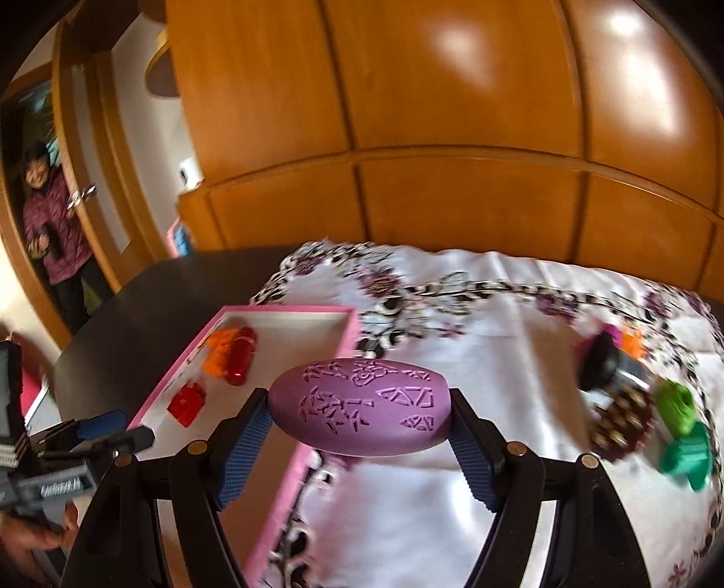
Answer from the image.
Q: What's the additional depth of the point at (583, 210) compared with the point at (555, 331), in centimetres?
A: 6.8 centimetres
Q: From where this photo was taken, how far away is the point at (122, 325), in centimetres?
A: 45.0 centimetres
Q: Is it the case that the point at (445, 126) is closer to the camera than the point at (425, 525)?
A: No
